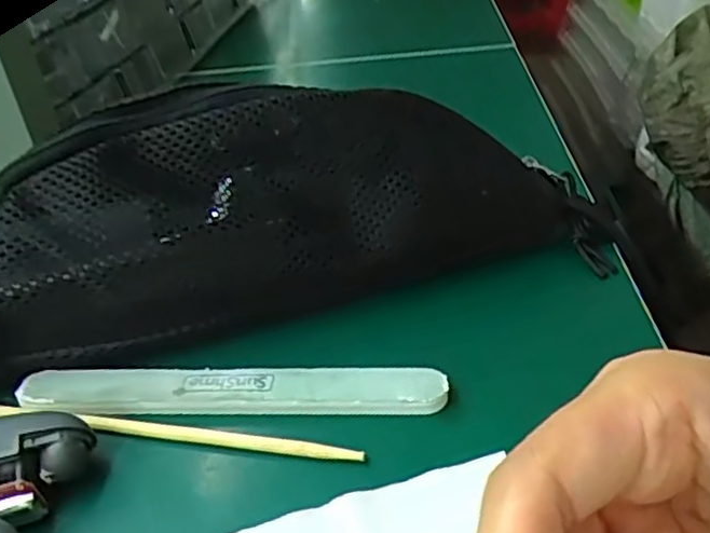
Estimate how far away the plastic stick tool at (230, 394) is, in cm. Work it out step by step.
Edge pixels: (15, 391), (449, 391)
Physical span across the line of sight: about 17.5 cm
Span in pixels = 449 - 15 = 434 px
Focal length: about 730 px
Depth = focal length * physical span / span in pixels = 730 * 17.5 / 434 = 29.4 cm
